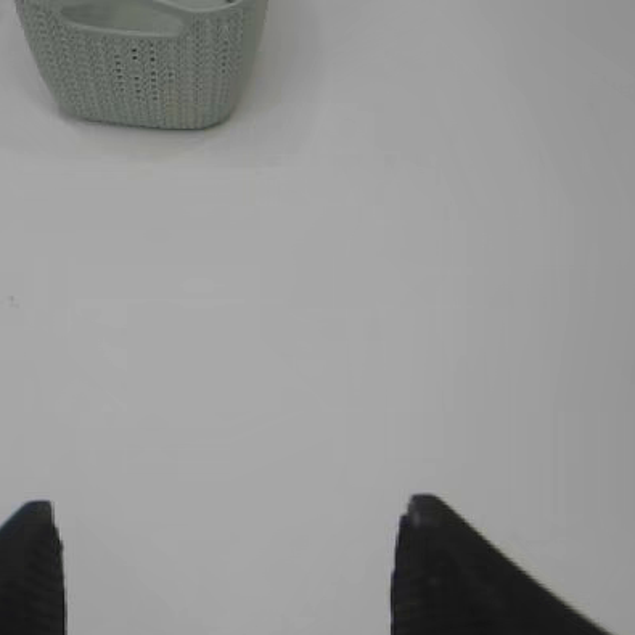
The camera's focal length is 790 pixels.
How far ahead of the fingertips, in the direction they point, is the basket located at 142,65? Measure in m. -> About 0.403 m
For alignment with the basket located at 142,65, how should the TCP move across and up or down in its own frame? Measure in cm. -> Left 4.2 cm; up 3.6 cm
